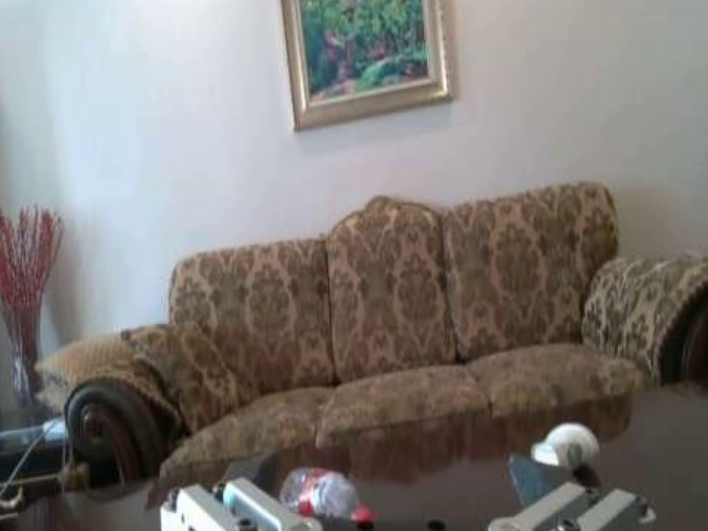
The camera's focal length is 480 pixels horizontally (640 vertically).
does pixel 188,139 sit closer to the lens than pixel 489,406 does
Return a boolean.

False

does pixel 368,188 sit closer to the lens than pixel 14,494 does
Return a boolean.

False

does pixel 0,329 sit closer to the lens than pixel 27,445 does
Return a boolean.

False

